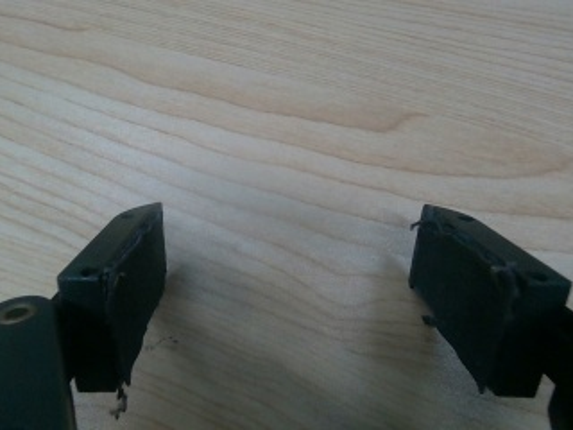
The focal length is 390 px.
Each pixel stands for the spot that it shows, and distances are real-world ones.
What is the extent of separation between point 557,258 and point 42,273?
14.8cm

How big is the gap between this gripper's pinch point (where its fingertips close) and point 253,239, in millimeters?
8

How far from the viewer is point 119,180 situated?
119mm

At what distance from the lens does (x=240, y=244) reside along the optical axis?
4.43 inches

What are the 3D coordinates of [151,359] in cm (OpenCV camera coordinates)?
(-3.5, 3.7, 9.6)

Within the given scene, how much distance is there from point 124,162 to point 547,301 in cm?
11.4

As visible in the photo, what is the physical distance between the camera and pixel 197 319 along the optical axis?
0.334 ft

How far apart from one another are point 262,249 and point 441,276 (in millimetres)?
48

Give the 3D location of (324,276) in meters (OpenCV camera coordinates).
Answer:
(0.011, 0.017, 0.111)

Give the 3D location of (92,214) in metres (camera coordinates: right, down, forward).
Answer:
(-0.059, 0.000, 0.113)

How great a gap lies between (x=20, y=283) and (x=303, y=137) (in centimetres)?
9.7

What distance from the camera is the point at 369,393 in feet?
0.321

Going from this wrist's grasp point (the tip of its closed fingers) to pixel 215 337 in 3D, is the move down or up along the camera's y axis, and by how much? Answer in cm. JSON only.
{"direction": "down", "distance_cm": 2.6}

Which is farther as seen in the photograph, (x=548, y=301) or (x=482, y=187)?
(x=482, y=187)

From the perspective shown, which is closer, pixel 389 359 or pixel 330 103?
pixel 389 359

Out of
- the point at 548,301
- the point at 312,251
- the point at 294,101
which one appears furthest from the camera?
the point at 294,101

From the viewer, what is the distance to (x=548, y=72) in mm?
157

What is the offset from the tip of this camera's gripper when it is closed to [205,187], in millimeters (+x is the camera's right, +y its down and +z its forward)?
(-24, -15, 8)

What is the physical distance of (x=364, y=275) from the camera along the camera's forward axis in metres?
0.112

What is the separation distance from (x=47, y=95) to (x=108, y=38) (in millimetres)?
36

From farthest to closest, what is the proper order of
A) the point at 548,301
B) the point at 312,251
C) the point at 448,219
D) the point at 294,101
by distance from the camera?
1. the point at 294,101
2. the point at 312,251
3. the point at 448,219
4. the point at 548,301

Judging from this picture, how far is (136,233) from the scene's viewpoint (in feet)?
0.250

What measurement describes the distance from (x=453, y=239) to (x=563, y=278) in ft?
0.062

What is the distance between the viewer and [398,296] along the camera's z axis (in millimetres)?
110

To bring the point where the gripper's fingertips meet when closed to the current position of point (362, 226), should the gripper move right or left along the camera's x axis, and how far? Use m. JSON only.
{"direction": "right", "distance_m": 0.024}

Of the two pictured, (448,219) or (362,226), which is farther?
(362,226)

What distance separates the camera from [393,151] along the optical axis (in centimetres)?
13.3
